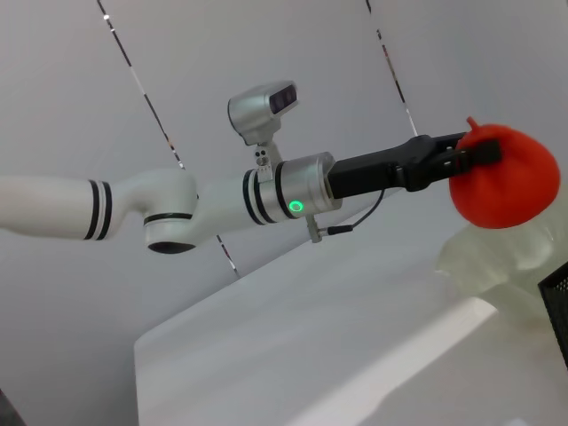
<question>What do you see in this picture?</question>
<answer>A white robot arm with a black gripper is holding a soft-looking, rounded red object above a white surface, against a pale grey wall.</answer>
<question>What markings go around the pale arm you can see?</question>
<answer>Black bands</answer>
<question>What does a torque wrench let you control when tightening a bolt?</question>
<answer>How much torque is applied</answer>
<question>what is distance between the point at pixel (x=505, y=176) and the spot at pixel (x=223, y=101)
[inches] Just the number.</question>
<answer>21.6</answer>
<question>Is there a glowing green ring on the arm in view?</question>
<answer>Yes, there is.</answer>
<question>Is the spot at pixel (x=29, y=72) nearer to the camera than the point at pixel (x=505, y=176), or the other way round?</question>
<answer>point at pixel (x=505, y=176)</answer>
